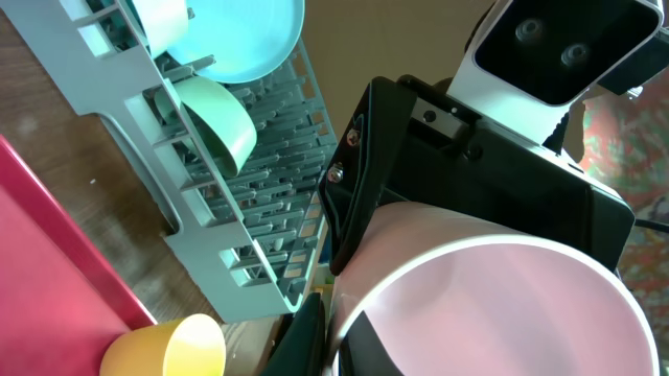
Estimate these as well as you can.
Query: Which is nearest the camera out of the surface at x=292, y=71 and the surface at x=42, y=271?
Result: surface at x=42, y=271
Query: Could you estimate how far the surface at x=575, y=190 is from the camera? In inches, please.
Result: 5.1
Query: At what distance from the camera does the surface at x=279, y=99 appear? In inches, please.
Result: 27.5
Query: Roughly how far is the surface at x=575, y=190 from the surface at x=292, y=71 in the actual scene? In inches, please.
Result: 26.7
Query: Tell me the distance from the viewpoint to the surface at x=626, y=43. In inches, please.
Result: 4.4
Query: distance from camera to the surface at x=612, y=167? In inches, please.
Result: 81.9
Query: distance camera the surface at x=400, y=125
In inches, please.
Result: 4.9
Query: How far is the surface at x=400, y=125 from the surface at x=279, y=99? In inches, please.
Result: 24.2
